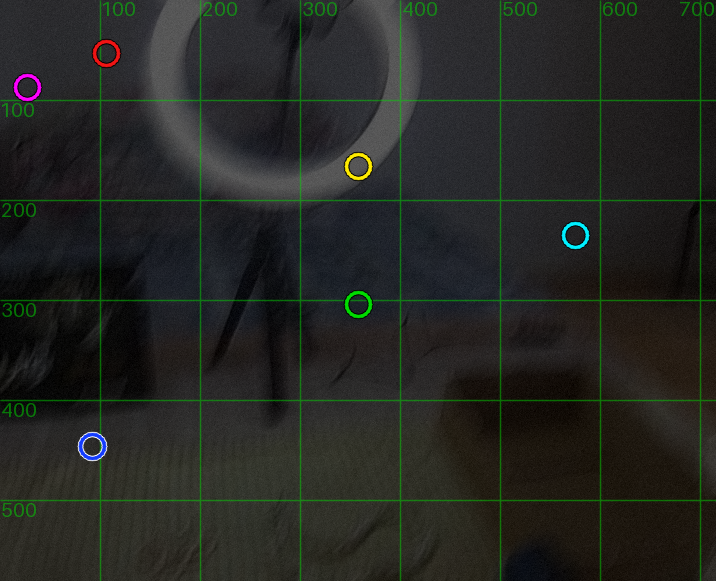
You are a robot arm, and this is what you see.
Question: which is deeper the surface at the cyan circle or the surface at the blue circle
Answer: the surface at the cyan circle

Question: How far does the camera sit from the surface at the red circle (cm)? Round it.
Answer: approximately 162 cm

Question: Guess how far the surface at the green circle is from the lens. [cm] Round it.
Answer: approximately 97 cm

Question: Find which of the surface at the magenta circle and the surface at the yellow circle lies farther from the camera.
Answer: the surface at the magenta circle

